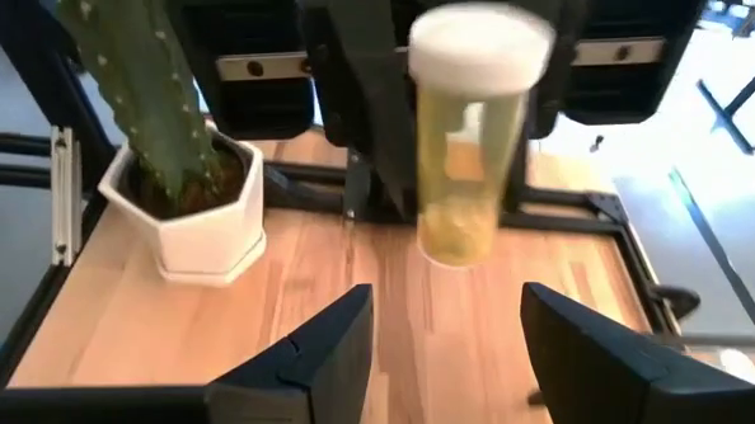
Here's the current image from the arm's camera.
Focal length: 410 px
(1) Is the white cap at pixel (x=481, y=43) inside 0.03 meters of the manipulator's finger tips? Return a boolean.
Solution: false
